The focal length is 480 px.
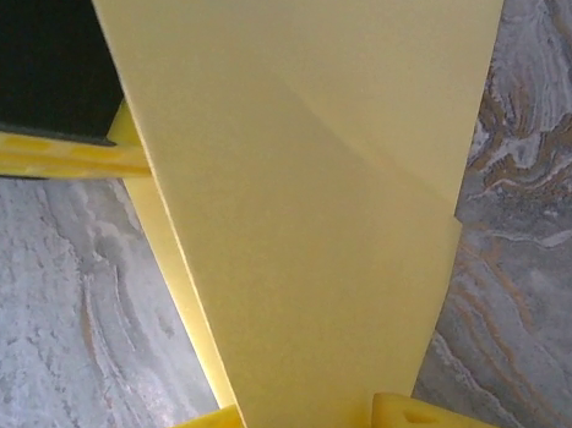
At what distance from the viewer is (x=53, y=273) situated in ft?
0.458

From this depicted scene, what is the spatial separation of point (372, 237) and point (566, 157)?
0.047 meters

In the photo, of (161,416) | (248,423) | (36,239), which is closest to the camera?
(248,423)

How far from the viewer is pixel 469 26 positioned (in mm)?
119

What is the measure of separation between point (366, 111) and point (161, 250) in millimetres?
65

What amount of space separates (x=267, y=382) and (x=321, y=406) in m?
0.014

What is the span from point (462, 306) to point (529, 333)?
1.5cm

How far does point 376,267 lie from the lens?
10.4 cm

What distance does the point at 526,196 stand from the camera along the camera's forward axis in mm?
104

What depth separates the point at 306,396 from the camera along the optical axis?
8.8cm

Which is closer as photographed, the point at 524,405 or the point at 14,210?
the point at 524,405

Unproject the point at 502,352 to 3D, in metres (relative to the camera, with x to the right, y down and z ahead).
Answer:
(0.046, 0.029, 0.097)

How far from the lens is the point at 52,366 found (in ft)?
0.430

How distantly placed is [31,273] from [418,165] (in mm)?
113

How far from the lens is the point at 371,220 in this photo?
10.6cm

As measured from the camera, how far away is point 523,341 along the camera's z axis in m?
0.096

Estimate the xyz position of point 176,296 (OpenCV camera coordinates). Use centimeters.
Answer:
(-2.8, 2.1, 12.5)

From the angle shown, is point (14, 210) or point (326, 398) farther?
point (14, 210)

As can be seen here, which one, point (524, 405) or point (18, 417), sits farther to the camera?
point (18, 417)

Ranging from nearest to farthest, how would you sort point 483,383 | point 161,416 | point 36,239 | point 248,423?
point 248,423
point 483,383
point 161,416
point 36,239

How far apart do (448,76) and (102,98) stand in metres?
0.079

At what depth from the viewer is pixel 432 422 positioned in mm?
74

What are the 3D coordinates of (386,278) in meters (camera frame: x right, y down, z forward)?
(0.022, 0.014, 0.104)
